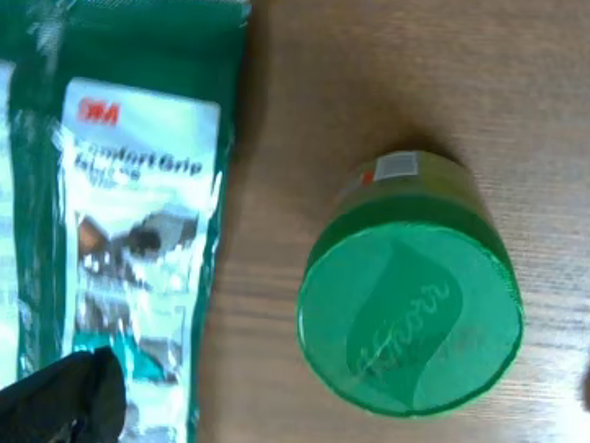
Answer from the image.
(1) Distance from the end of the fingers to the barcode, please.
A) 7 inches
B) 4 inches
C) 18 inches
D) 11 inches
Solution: B)
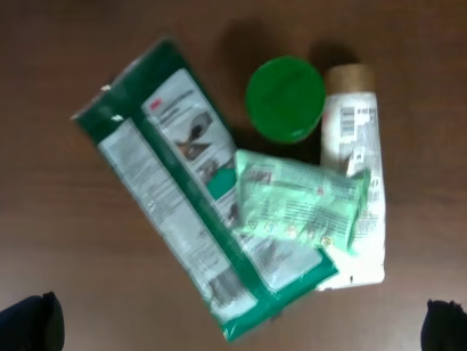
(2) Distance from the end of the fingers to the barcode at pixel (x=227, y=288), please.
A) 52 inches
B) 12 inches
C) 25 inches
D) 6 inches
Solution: B)
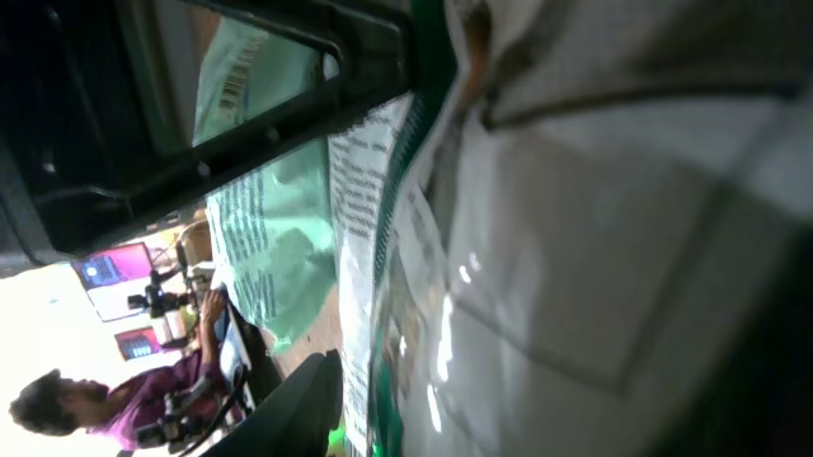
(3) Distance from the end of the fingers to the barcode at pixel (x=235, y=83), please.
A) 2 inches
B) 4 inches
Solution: B)
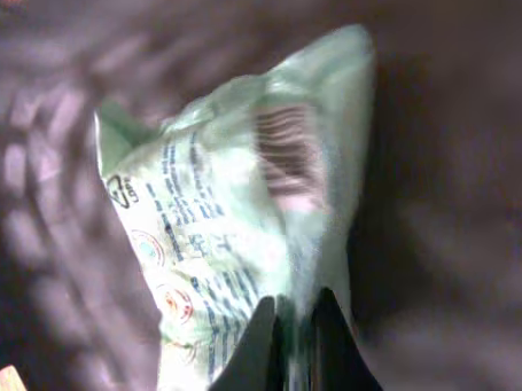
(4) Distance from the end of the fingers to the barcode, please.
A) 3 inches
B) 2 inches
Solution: B)
